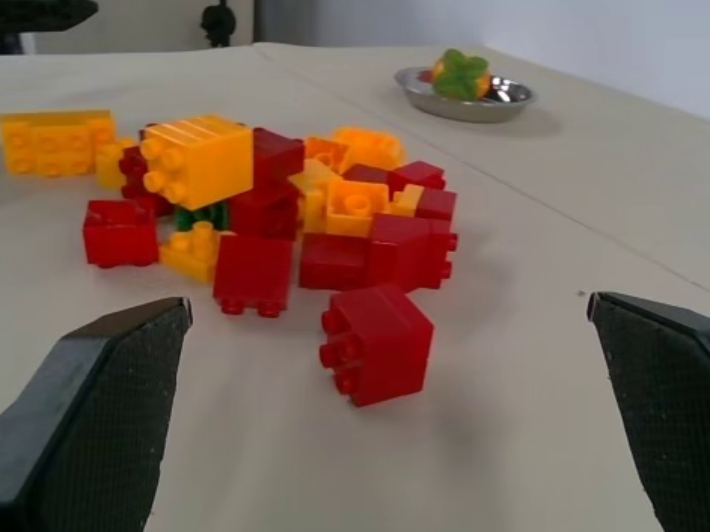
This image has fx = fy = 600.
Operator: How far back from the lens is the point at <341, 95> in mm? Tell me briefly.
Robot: Estimated at 591 mm.
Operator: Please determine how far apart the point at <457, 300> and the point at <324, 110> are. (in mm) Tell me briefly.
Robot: 308 mm
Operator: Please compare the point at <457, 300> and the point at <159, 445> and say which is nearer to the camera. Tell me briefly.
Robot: It looks like the point at <159, 445> is nearer.
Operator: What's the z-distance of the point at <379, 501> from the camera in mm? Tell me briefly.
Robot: It's about 182 mm away.
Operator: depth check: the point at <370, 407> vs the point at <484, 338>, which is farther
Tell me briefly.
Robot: It would be the point at <484, 338>.
